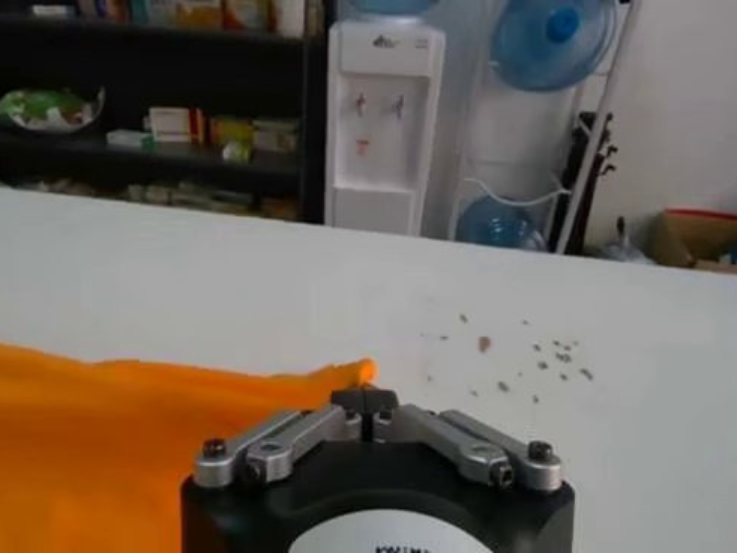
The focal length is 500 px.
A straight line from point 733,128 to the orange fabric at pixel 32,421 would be 197.7 centimeters long.
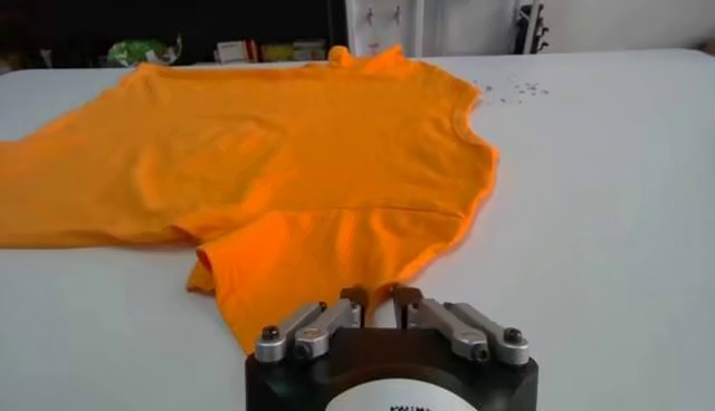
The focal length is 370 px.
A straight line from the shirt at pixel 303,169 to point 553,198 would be 22.5 centimeters long.
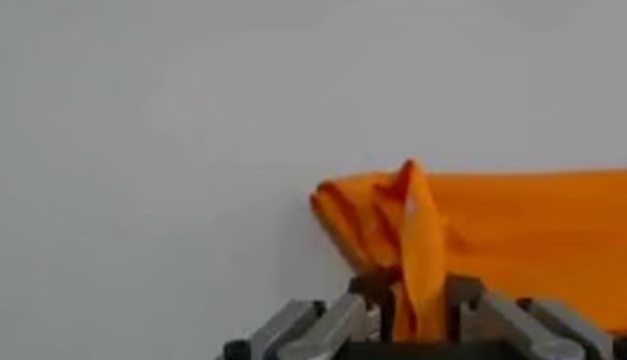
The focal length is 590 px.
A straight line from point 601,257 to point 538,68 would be 15.6 centimeters long.
